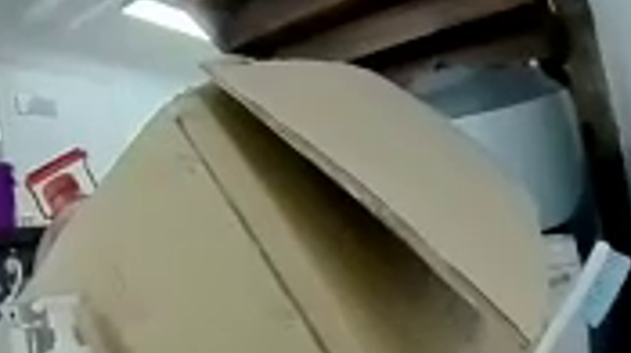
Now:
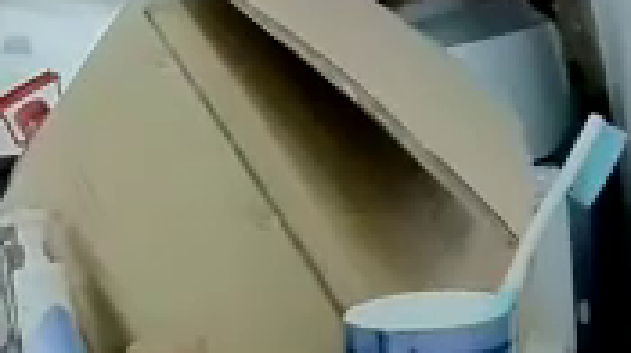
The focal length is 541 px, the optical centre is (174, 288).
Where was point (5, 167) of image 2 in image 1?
[32, 239]
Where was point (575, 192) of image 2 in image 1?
[584, 314]
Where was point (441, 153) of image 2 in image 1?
[457, 262]
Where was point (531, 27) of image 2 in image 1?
[544, 95]
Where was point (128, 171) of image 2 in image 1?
[157, 265]
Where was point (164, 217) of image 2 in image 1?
[191, 311]
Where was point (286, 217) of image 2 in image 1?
[309, 318]
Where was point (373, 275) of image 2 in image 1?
out of view
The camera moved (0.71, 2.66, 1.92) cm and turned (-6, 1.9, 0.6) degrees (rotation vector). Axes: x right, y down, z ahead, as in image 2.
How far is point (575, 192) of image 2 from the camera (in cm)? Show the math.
In image 1: (584, 314)
Lens distortion: too large to triangulate
Estimated depth ≈ 18.4 cm
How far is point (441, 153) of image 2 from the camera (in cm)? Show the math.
In image 1: (457, 262)
Lens distortion: too large to triangulate
Estimated depth ≈ 27.2 cm
